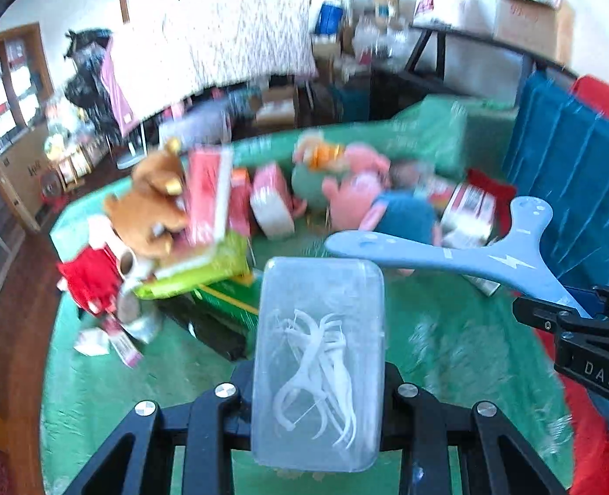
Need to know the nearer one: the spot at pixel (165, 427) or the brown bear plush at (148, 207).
the spot at pixel (165, 427)

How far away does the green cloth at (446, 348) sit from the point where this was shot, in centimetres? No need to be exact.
~28cm

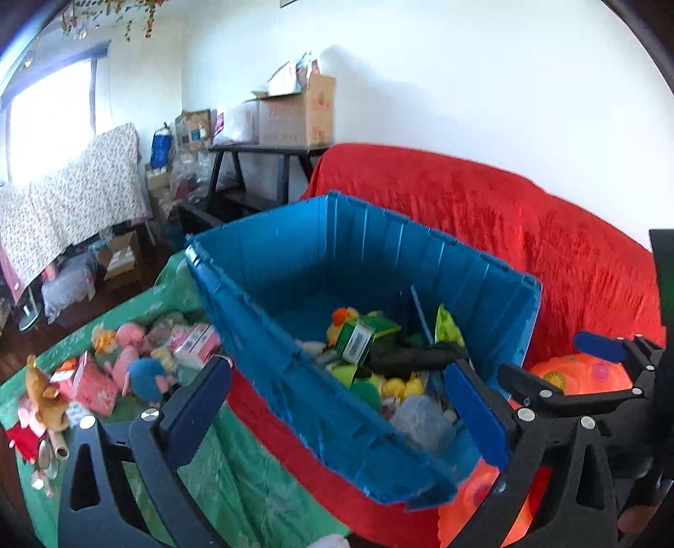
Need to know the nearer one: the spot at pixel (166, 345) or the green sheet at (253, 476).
the green sheet at (253, 476)

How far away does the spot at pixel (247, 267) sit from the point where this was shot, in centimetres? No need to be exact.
~54cm

